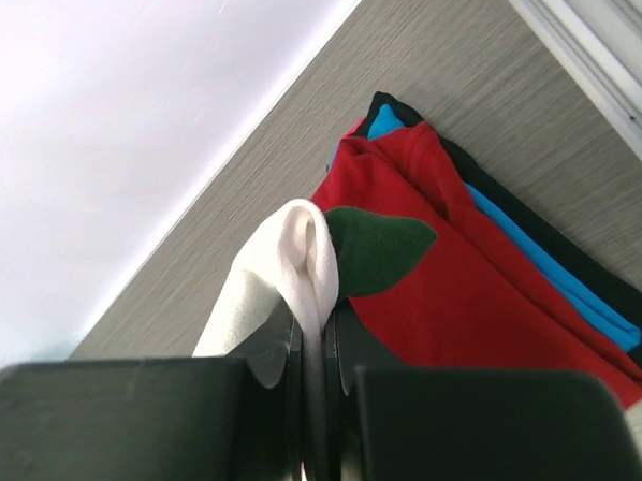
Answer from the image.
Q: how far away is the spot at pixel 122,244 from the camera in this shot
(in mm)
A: about 597 millimeters
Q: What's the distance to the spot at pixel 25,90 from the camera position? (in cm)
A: about 33.9 centimeters
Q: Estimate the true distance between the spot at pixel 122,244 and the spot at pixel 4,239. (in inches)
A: about 5.6 inches
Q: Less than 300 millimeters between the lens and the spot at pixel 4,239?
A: no
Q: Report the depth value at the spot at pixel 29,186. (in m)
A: about 0.428 meters
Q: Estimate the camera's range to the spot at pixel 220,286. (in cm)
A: about 52.5 centimeters
